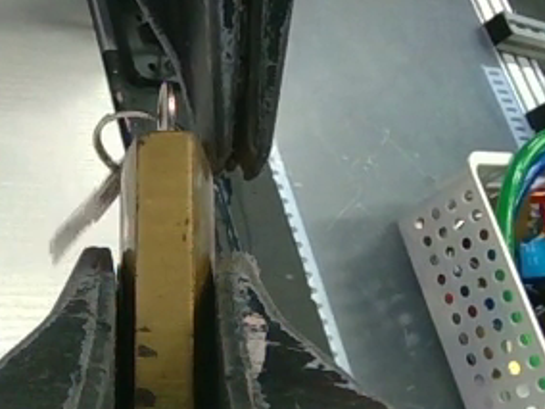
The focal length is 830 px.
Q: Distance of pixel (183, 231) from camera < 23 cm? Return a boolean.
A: True
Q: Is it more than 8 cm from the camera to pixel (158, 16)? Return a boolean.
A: True
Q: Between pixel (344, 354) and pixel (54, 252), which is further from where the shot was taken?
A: Pixel (344, 354)
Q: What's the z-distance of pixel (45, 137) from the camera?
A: About 47.2 cm
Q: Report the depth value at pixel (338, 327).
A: About 56.2 cm
